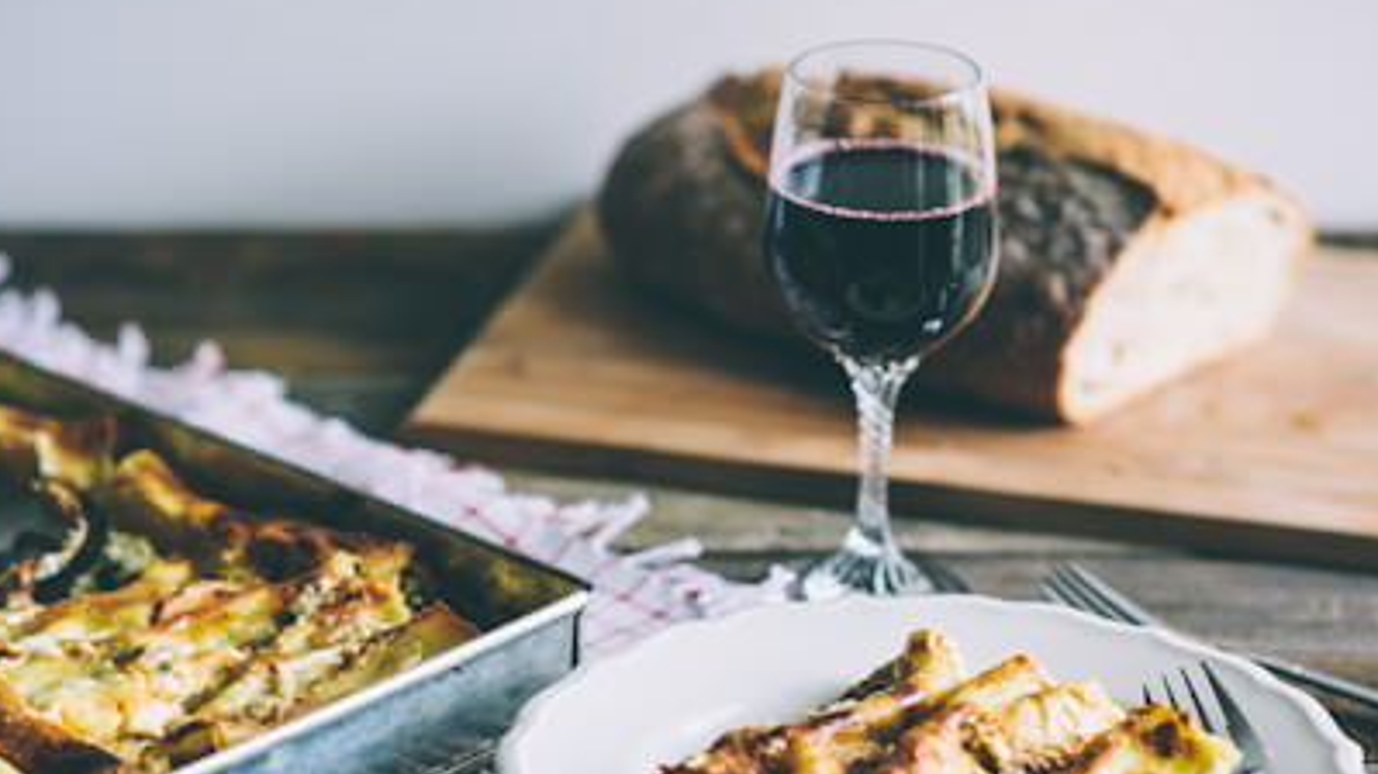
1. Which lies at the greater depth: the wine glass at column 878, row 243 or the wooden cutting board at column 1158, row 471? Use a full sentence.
Of the wine glass at column 878, row 243 and the wooden cutting board at column 1158, row 471, the one with the larger depth is the wooden cutting board.
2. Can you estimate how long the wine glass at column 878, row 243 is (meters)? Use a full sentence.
From one end to the other, the wine glass at column 878, row 243 is roughly 0.179 m.
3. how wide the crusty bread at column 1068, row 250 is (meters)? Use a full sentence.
The width across the crusty bread at column 1068, row 250 works out to 0.119 m.
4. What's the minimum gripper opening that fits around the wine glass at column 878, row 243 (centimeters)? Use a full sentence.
In reality, the wine glass at column 878, row 243 is 7.5 cm wide.
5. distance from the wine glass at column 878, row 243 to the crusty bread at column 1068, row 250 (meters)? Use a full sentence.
The straight-line distance between the wine glass at column 878, row 243 and the crusty bread at column 1068, row 250 is 0.222 m.
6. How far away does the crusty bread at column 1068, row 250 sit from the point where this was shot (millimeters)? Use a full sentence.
The distance from the camera to the crusty bread at column 1068, row 250 is 1281 mm.
